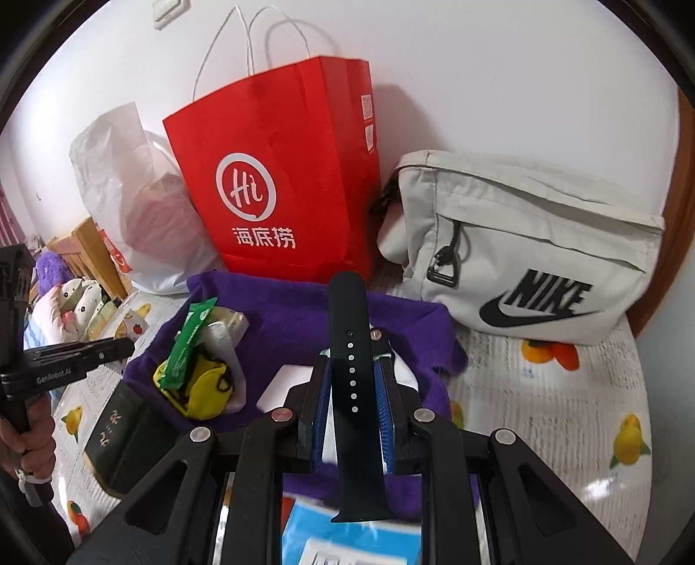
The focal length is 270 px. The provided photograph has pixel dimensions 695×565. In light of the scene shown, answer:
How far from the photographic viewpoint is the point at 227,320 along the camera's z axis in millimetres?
293

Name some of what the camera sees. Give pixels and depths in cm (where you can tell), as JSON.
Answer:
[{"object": "dark green book", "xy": [117, 435]}, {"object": "black watch strap", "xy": [352, 348], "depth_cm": 12.6}, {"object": "purple towel", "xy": [282, 317], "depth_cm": 32.6}, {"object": "red paper bag", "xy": [278, 174], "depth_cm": 23.5}, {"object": "blue box", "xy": [348, 535]}, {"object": "beige Nike pouch", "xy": [521, 252], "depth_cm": 20.2}]

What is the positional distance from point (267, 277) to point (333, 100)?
24.4cm

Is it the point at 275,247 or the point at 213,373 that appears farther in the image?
the point at 275,247

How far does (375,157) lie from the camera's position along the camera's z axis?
28.6 cm

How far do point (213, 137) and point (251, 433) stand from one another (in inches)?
11.24

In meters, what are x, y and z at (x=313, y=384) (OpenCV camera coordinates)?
(-0.015, 0.034, 0.097)

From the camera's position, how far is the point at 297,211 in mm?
261

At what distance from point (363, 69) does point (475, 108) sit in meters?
0.139

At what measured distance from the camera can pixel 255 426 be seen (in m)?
0.071

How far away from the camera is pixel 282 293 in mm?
326

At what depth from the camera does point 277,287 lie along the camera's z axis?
325 millimetres

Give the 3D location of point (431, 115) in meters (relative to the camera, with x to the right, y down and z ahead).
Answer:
(0.094, -0.218, 0.261)

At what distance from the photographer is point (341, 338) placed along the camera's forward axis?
12.9cm

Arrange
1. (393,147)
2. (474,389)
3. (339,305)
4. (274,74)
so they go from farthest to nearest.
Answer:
(393,147) → (474,389) → (274,74) → (339,305)

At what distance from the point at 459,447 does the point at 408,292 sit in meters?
0.239

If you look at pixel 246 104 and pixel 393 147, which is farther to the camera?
pixel 393 147

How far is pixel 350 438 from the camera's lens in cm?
10.3
